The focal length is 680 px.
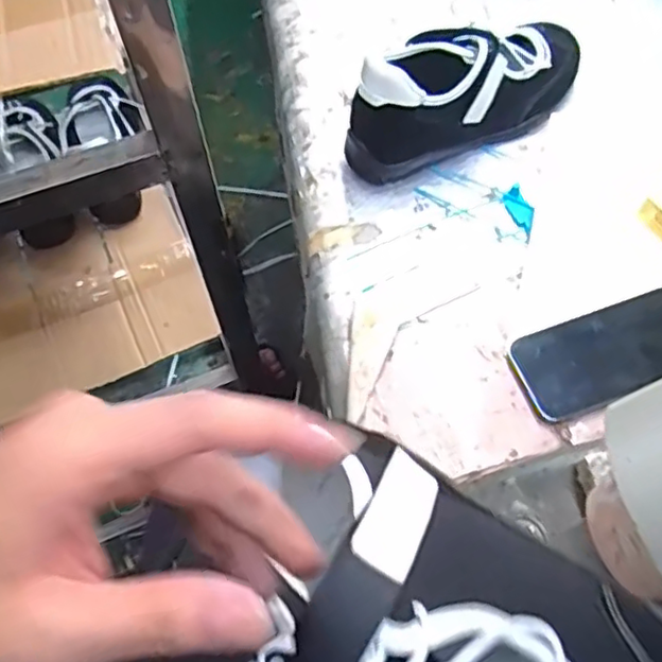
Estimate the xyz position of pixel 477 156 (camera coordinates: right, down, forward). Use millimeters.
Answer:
(134, -159, 624)

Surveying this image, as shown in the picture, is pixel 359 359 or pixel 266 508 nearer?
pixel 266 508

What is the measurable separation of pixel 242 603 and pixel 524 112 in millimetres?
537

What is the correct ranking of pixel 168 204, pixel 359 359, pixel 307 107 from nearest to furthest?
pixel 359 359 < pixel 307 107 < pixel 168 204

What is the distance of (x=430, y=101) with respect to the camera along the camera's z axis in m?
0.549

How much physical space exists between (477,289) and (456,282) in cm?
1.8

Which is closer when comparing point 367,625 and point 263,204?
point 367,625

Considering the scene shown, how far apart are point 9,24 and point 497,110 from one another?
0.393m

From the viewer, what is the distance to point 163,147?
1.424 ft

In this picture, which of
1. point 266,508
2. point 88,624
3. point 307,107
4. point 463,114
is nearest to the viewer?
point 88,624

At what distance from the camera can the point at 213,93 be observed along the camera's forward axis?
1676 millimetres

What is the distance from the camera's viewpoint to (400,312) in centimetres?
54.5

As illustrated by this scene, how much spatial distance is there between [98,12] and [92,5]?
17 mm

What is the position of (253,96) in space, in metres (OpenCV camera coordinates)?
(-0.192, -0.578, 1.678)

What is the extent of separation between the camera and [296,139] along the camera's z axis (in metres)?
0.644

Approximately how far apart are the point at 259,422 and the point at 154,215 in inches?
27.94

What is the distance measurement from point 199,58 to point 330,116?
118.0 centimetres

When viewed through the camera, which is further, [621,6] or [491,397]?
[621,6]

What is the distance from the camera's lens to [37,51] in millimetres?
481

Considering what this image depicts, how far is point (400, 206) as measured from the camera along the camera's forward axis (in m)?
0.601

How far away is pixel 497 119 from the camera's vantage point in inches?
23.72

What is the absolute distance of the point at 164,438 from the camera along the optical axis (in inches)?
7.71

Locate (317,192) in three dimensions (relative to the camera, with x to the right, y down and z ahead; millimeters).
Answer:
(-12, -124, 613)
